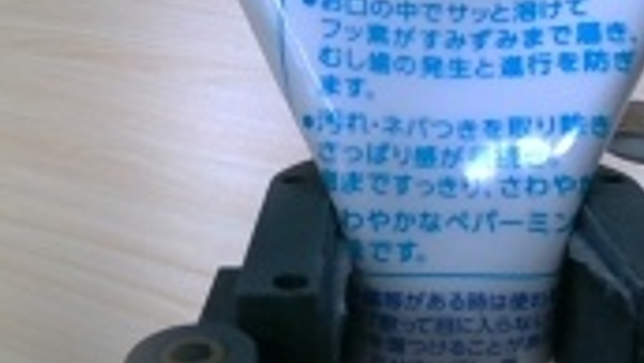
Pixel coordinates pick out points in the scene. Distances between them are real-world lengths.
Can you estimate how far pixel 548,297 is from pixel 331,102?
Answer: Roughly 3.2cm in a straight line.
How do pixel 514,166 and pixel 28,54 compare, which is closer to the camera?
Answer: pixel 514,166
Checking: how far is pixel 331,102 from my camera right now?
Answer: Roughly 8.7cm from the viewpoint.
